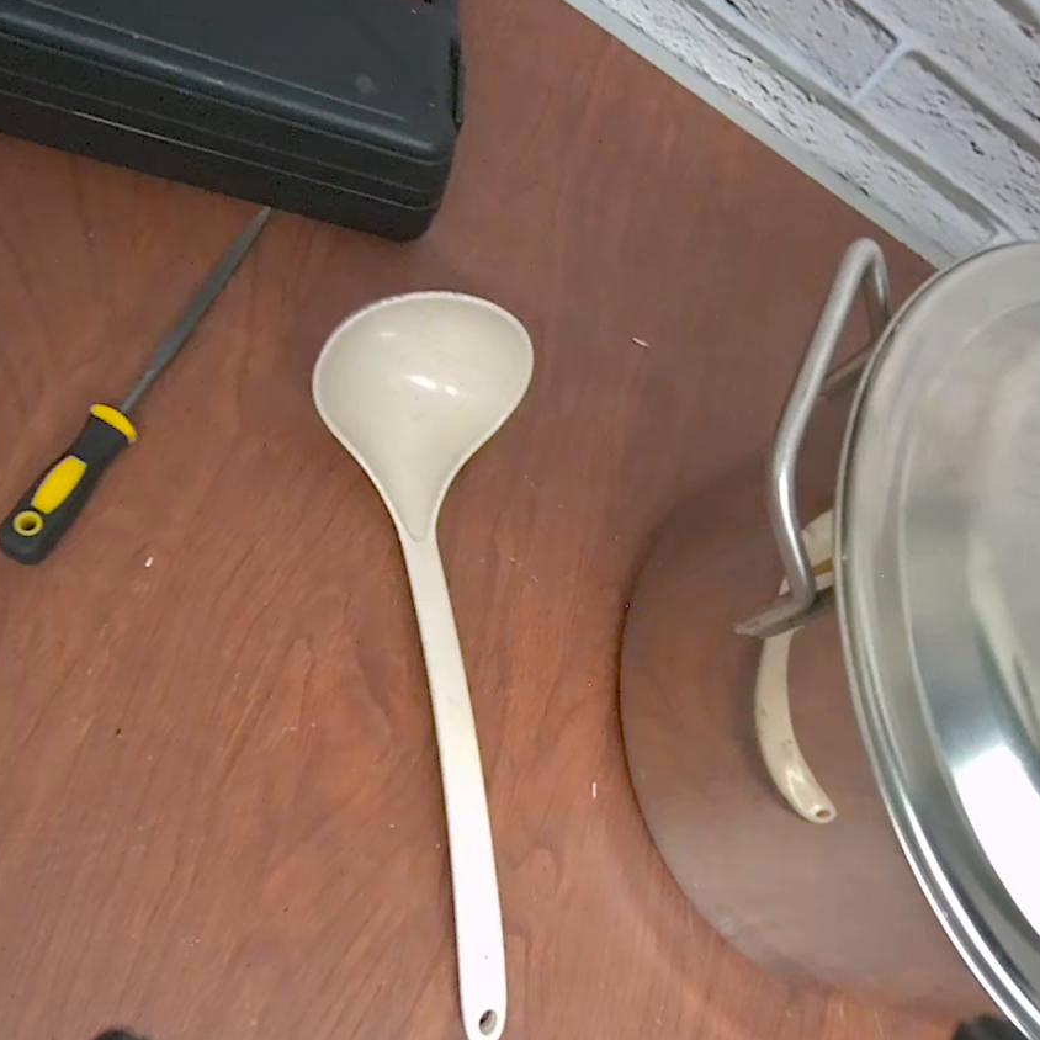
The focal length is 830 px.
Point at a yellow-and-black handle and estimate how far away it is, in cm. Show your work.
Position in the image: (48, 509)
Edges: (11, 557), (122, 414)
Apparent size = √((122 - 11)² + (557 - 414)²) = 181 px
Actual size ≈ 6.2 cm
Depth = focal length · actual size / apparent size = 830 · 6.2 / 181 = 28.4 cm
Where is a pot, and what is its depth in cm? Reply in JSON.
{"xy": [1017, 715], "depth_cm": 21.6}
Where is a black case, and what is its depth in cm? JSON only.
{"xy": [163, 21], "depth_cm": 29.6}
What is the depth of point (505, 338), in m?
0.34
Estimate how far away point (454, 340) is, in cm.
33.2
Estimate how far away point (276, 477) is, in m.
0.34
